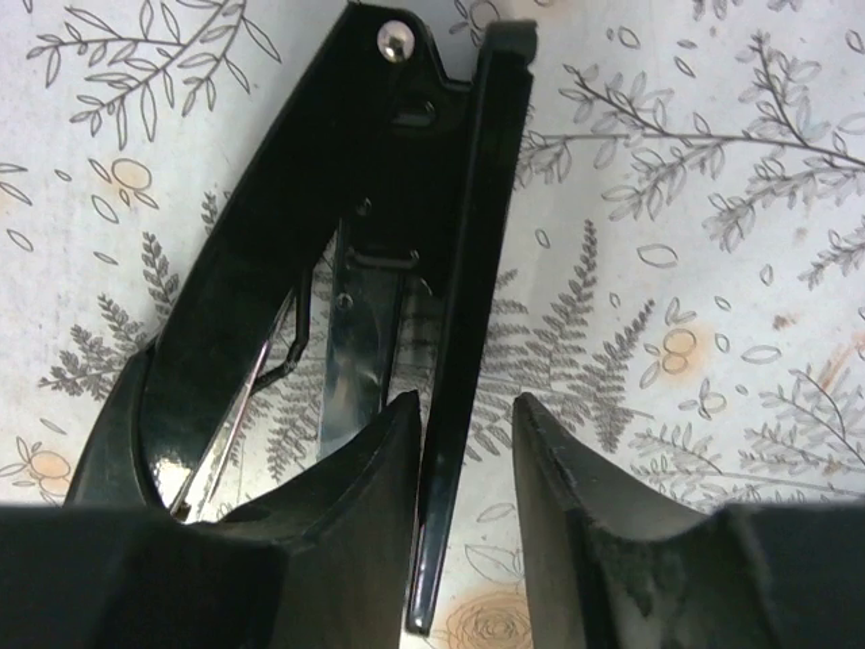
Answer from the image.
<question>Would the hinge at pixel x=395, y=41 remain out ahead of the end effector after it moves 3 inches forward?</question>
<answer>No</answer>
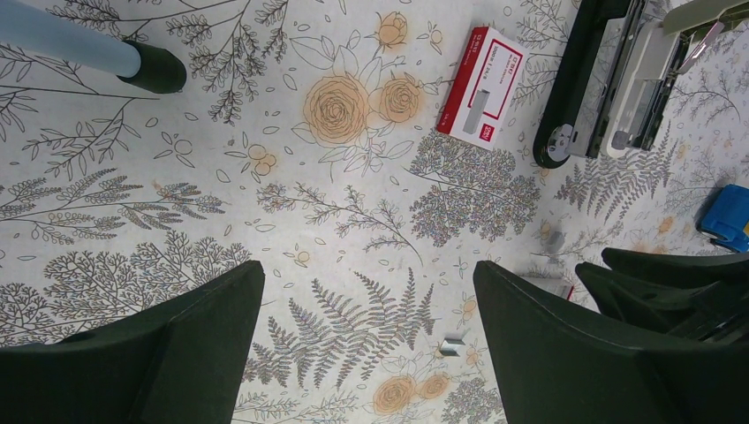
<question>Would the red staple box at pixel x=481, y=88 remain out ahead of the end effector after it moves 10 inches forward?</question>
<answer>No</answer>
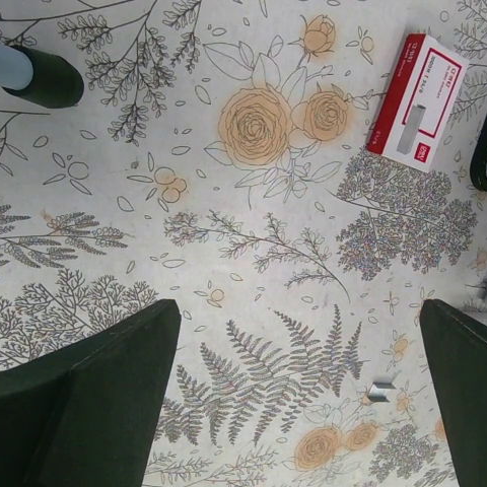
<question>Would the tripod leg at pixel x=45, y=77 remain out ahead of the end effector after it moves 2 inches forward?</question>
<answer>Yes</answer>
